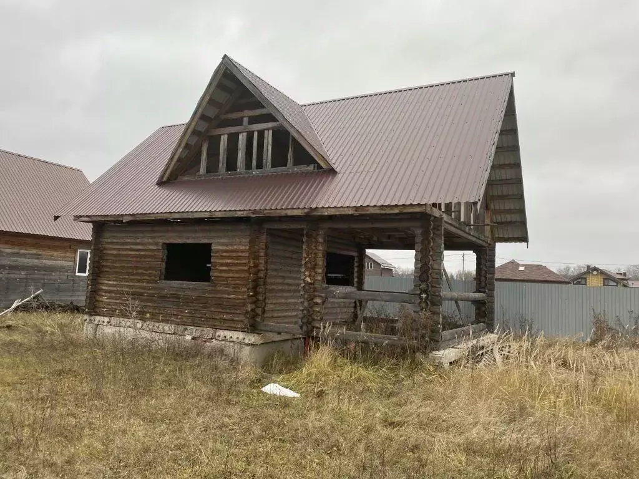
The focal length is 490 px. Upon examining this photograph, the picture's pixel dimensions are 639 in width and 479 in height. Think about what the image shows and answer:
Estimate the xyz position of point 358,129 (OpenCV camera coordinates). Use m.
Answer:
(1.05, -2.96, 13.04)

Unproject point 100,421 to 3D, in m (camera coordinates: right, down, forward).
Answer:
(-2.87, 2.38, 6.36)

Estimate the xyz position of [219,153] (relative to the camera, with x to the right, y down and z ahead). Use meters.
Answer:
(-2.72, -2.35, 13.26)

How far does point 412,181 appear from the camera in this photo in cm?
984

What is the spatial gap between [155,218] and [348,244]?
5731 millimetres

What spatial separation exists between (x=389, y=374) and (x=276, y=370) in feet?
8.37

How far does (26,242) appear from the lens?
67.1ft

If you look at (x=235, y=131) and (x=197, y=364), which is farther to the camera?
(x=235, y=131)

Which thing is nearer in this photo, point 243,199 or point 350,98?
point 243,199

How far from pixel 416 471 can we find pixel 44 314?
56.0 ft

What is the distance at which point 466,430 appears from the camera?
6156 millimetres

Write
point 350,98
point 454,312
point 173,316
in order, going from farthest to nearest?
1. point 454,312
2. point 350,98
3. point 173,316

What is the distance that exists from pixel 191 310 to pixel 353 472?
304 inches

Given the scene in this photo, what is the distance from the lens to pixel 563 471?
4953 millimetres

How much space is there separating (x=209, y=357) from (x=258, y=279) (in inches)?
80.1

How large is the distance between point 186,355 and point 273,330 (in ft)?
6.52

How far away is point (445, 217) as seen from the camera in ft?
32.3

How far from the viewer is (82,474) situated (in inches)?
191

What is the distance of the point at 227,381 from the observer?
8.61 meters

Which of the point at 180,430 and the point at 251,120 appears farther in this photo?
the point at 251,120

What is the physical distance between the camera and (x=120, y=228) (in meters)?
13.5

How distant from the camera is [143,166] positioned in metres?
15.2

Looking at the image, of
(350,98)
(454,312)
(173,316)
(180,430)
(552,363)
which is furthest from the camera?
(454,312)
